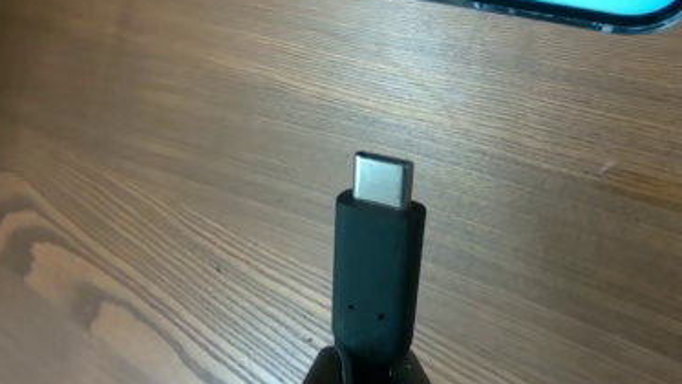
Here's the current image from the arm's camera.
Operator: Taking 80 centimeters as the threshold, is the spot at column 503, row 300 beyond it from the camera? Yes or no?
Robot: no
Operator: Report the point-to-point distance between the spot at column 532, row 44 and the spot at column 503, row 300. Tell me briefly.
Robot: approx 16 centimeters
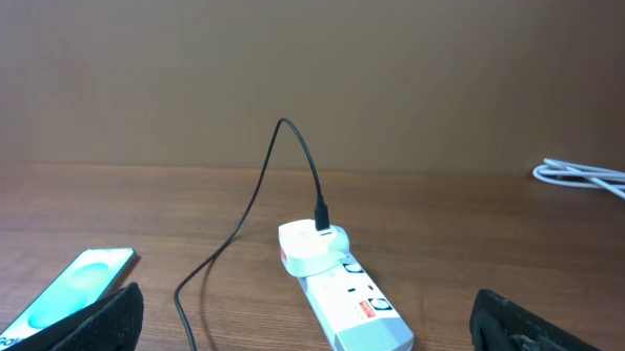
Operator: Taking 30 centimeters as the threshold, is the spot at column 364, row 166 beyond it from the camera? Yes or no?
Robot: yes
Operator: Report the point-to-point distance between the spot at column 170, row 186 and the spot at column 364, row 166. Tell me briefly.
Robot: approx 35 centimeters
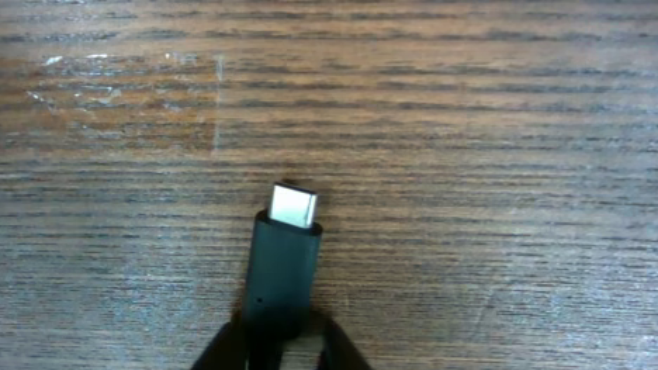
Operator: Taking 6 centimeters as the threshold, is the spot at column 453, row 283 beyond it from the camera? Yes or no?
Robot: yes
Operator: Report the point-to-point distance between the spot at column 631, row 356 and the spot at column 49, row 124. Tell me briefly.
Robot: approx 12 centimeters
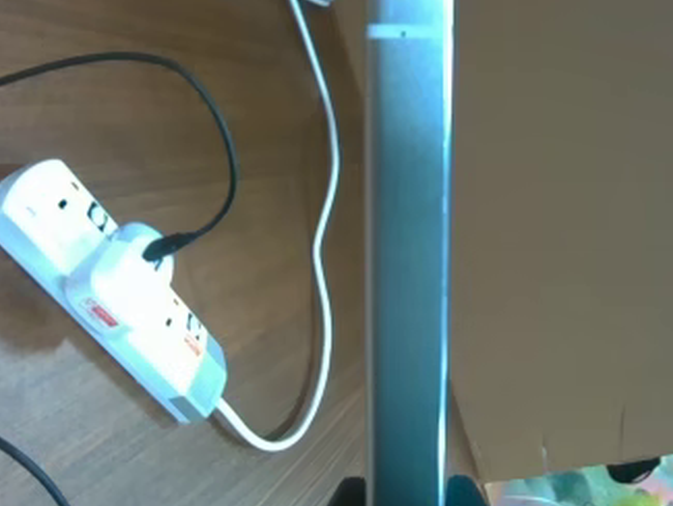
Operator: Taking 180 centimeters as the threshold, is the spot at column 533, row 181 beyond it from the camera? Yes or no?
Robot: no
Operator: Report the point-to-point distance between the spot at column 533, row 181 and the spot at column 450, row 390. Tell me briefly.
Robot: approx 33 centimeters
